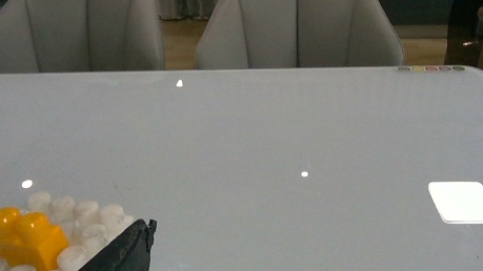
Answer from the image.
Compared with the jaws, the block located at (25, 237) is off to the left.
